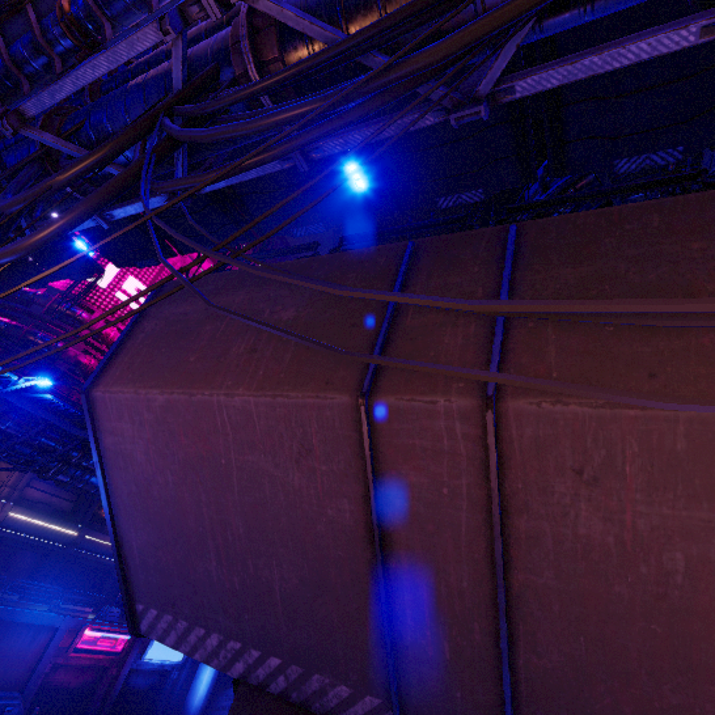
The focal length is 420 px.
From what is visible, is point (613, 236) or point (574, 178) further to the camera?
point (574, 178)

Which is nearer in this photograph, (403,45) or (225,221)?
(403,45)

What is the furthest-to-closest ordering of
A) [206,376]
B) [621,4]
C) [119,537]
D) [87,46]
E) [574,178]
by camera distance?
[574,178], [87,46], [119,537], [206,376], [621,4]

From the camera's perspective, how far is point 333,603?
5605 millimetres

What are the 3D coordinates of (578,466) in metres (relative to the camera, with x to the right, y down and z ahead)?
(2.04, 1.01, 3.78)

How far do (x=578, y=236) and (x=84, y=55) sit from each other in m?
9.70

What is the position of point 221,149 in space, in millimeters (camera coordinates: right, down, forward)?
(-2178, -3358, 6917)

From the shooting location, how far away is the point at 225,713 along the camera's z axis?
31036 mm

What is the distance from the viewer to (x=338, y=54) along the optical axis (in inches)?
159

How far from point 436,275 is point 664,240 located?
251cm

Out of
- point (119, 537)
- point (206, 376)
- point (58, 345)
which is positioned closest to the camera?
point (206, 376)

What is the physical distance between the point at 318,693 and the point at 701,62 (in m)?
12.7

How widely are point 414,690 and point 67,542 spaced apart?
106ft

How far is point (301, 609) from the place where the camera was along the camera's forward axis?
19.4ft

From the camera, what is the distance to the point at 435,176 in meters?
11.3

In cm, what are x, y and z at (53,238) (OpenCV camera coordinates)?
(-361, -141, 517)

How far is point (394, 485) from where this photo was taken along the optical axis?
15.8 ft

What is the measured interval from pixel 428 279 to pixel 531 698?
492 cm

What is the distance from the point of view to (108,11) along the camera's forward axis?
8831 mm

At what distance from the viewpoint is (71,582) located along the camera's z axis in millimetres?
30020

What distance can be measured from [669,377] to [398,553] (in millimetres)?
3395

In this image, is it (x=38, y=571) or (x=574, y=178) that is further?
(x=38, y=571)

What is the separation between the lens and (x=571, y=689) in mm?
4155
